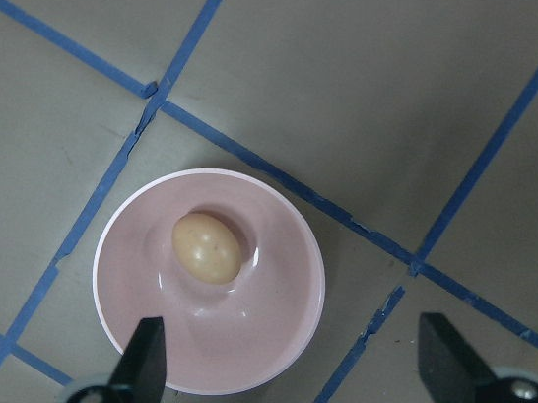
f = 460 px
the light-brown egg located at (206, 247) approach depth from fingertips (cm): 16.4
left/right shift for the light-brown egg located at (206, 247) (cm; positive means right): -4.6
